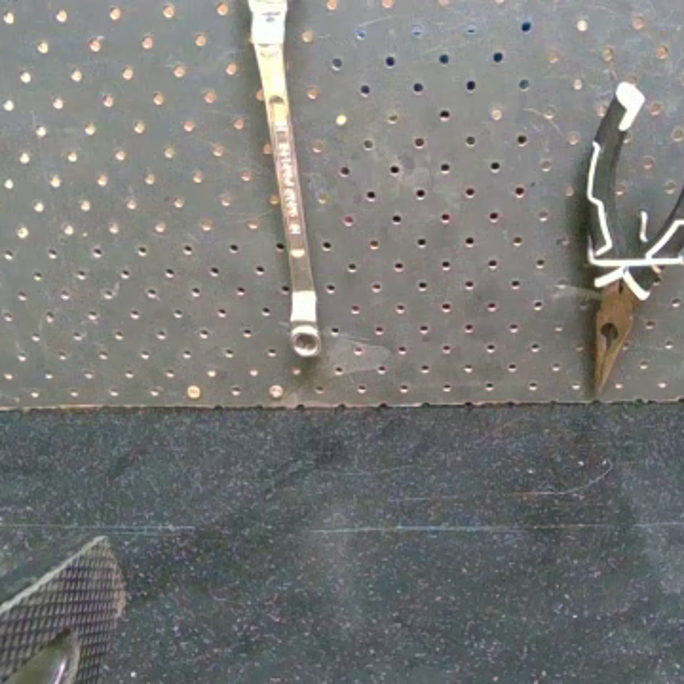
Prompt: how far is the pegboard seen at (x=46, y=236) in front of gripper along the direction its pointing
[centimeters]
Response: ~24.6 centimeters.

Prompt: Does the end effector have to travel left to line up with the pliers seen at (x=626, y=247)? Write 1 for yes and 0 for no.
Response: 0

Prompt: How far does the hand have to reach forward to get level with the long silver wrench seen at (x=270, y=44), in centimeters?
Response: ~22.8 centimeters.

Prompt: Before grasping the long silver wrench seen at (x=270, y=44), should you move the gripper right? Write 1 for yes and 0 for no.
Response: 0

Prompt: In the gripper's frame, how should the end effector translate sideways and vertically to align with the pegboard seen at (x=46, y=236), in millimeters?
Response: Left by 212 millimeters / down by 24 millimeters.

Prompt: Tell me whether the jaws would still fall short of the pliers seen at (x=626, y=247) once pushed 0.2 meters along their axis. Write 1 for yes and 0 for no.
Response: 1

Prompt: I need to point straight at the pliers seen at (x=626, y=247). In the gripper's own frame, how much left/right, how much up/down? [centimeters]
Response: Right by 10.5 centimeters / down by 2.7 centimeters.

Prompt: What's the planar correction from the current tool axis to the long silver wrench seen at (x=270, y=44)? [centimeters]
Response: Left by 7.2 centimeters / up by 7.1 centimeters.

